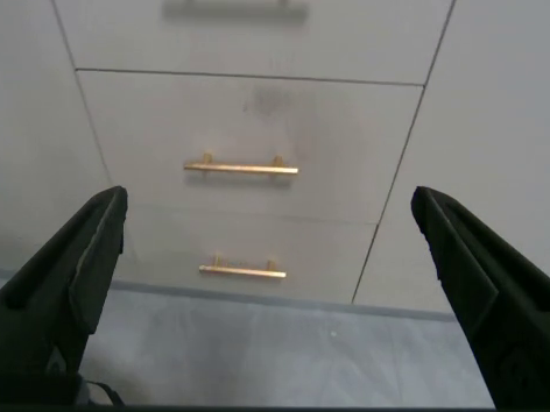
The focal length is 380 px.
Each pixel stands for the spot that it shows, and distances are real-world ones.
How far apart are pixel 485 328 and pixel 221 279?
0.719 meters

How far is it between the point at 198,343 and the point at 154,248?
22.0cm

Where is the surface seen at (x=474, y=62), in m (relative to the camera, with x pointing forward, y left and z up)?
(0.439, -0.220, 0.160)

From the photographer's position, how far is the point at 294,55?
431 millimetres

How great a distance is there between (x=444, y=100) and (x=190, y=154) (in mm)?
333

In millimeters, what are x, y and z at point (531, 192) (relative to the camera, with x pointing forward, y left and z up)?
(585, -372, 20)

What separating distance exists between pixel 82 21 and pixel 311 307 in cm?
66.2

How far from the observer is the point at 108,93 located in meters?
0.465

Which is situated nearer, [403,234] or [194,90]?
[194,90]

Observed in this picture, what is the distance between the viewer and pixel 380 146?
1.716 feet

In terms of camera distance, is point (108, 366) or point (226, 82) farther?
point (108, 366)

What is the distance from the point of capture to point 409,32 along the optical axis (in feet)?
1.362

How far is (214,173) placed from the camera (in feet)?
1.840

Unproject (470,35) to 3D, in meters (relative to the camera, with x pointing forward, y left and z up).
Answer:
(0.418, -0.205, 0.181)

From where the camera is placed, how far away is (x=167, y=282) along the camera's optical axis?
0.804m

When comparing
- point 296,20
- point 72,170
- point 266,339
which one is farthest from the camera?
point 266,339

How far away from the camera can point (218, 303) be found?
826mm

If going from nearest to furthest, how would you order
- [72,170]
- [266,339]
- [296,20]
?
1. [296,20]
2. [72,170]
3. [266,339]

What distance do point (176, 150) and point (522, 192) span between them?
1.660 ft

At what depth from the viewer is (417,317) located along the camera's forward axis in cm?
81.7

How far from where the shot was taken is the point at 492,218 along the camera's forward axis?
626 millimetres

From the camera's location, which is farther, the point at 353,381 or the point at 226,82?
the point at 353,381

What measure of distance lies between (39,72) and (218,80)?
223 millimetres
